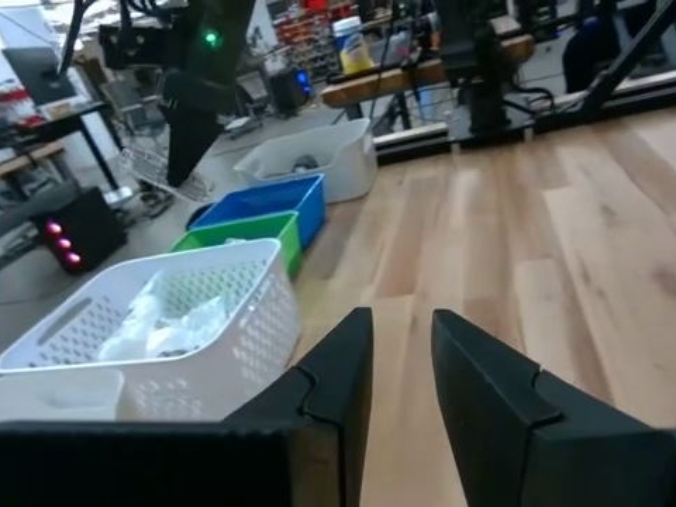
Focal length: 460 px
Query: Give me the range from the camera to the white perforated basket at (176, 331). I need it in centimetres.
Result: Maybe 35.1 centimetres.
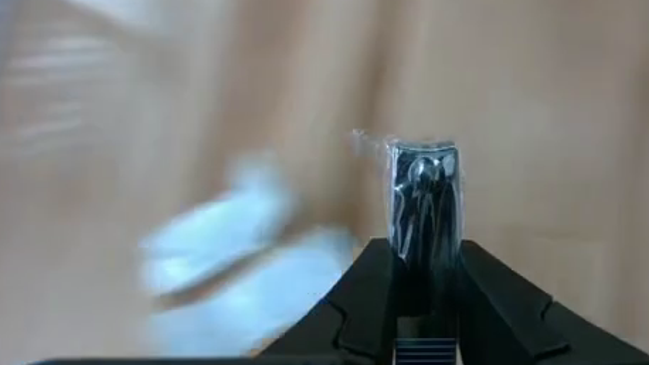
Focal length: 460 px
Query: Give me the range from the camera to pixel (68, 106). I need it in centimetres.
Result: Maybe 24.9 centimetres.
